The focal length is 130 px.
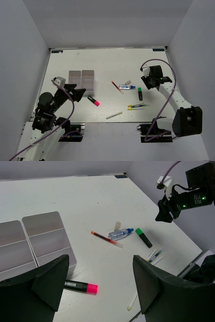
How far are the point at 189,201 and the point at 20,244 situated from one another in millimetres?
508

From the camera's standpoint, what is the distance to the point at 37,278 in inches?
3.22

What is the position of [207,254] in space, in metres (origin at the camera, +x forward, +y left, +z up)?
(0.696, -0.547, -0.064)

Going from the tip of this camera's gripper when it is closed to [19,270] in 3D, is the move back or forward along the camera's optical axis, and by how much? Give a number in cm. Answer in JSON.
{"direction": "forward", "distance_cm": 15.9}

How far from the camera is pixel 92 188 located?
2.338 ft

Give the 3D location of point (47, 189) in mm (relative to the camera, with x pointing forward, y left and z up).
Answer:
(596, 263, 244)

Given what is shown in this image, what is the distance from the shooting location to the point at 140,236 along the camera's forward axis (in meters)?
0.609

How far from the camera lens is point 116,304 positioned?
40.8cm

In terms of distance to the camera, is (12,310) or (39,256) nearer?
(12,310)

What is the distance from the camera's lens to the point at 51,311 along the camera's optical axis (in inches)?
4.05

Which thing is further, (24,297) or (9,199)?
(9,199)

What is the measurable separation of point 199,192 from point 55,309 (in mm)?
481

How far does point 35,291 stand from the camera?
0.079 m

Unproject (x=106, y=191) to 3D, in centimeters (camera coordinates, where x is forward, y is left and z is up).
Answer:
(73.6, -0.8, 28.6)

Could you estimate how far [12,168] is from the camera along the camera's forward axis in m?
0.560

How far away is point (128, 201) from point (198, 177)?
397mm

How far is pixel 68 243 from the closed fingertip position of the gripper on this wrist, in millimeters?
258

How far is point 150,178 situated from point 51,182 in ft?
2.025

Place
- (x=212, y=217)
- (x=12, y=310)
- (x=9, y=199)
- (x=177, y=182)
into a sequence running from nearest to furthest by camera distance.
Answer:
(x=12, y=310), (x=9, y=199), (x=212, y=217), (x=177, y=182)

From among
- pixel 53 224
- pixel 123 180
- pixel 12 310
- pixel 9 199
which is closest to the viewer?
pixel 12 310

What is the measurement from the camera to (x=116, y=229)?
584 mm

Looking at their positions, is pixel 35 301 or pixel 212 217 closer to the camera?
pixel 35 301

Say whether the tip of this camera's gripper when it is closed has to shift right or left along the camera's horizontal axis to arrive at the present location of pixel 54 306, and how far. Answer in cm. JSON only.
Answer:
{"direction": "left", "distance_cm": 3.7}

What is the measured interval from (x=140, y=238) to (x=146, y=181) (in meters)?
0.495

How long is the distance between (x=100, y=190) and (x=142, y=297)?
69.6cm

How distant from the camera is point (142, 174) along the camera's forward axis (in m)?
0.888

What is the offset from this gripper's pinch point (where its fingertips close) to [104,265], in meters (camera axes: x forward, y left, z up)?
(0.321, -0.004, -0.067)
